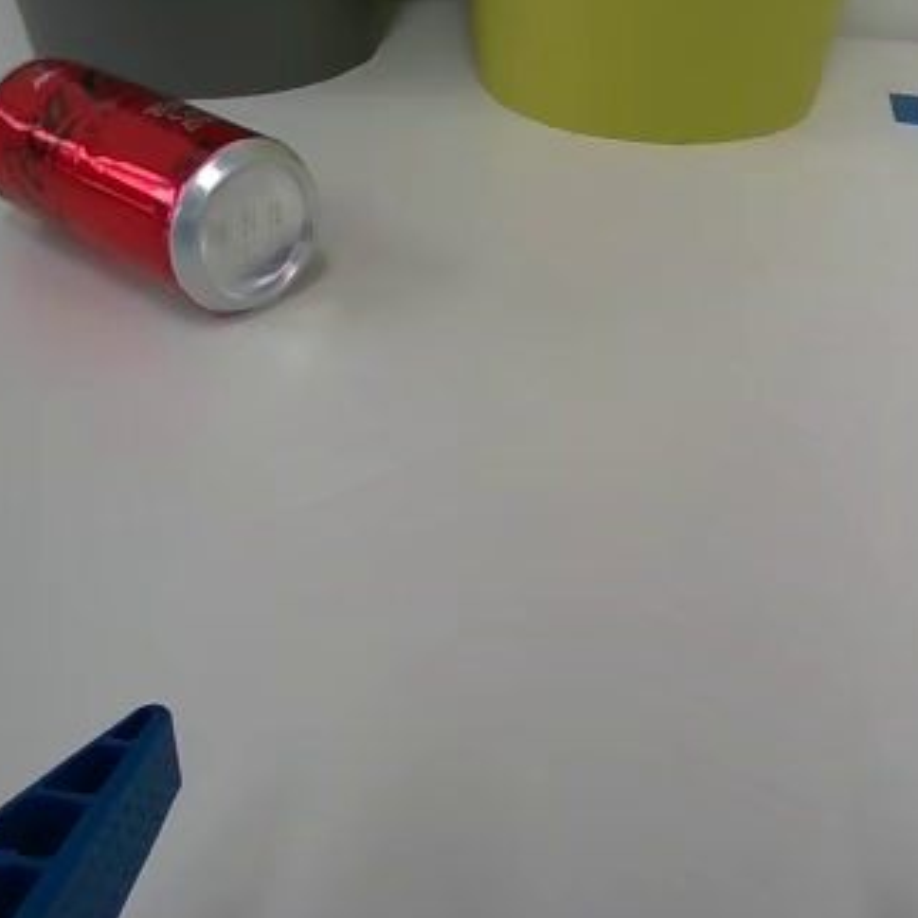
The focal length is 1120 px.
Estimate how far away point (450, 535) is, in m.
0.263
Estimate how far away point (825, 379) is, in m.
0.327
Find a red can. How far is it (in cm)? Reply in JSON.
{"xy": [217, 214], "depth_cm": 30.7}
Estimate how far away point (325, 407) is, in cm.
30.0
